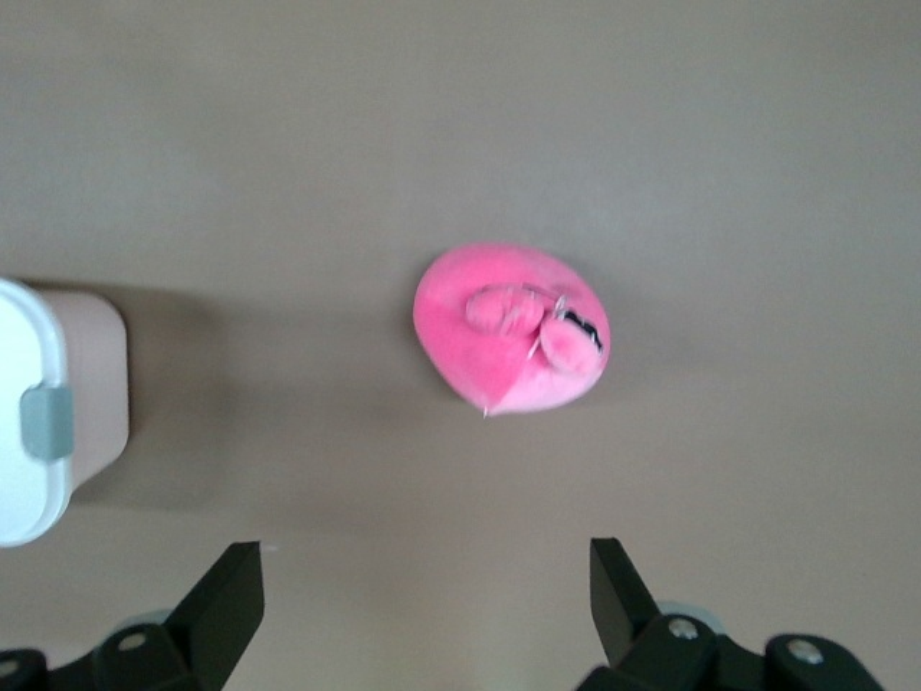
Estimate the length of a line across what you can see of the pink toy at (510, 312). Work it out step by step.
Actual size ~ 14.7 cm
Edges: (504, 245), (520, 410)
Apparent size = sqrt((520 - 504)**2 + (410 - 245)**2) = 166 px
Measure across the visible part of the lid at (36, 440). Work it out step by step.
Actual size ~ 21.7 cm
Edges: (36, 294), (36, 537)
Apparent size = 537 - 294 = 243 px
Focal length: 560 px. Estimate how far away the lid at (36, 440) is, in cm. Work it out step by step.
Depth = focal length * actual size / apparent size = 560 * 21.7 / 243 = 50.0 cm
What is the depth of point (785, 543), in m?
0.625
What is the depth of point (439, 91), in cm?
55.9
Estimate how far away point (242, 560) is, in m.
0.152
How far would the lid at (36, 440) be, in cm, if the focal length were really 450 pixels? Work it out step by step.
Depth = focal length * actual size / apparent size = 450 * 21.7 / 243 = 40.2 cm
